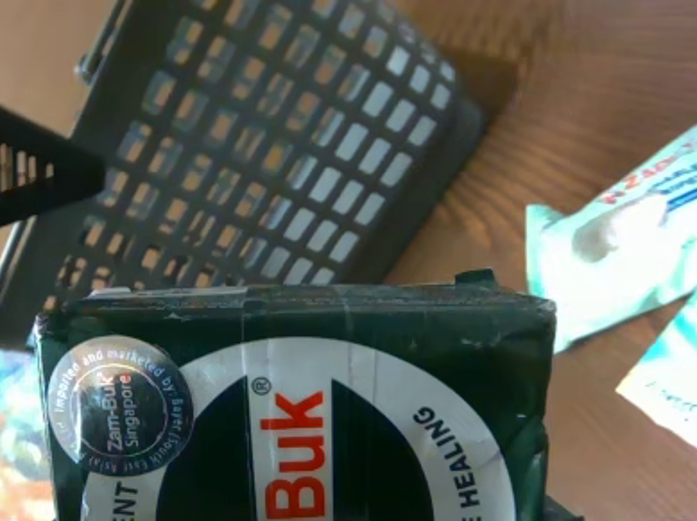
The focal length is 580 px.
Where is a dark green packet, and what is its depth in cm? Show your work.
Position in the image: (312, 518)
Edges: (53, 466), (546, 456)
Size in the image = √((546 − 53)² + (466 − 456)²) = 493 px
Physical size ≈ 6.2 cm
Distance = focal length × physical size ÷ size in the image = 580 × 6.2 ÷ 493 = 7.3 cm
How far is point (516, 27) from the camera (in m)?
0.477
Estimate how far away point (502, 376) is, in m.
0.071
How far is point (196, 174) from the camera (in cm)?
40.4
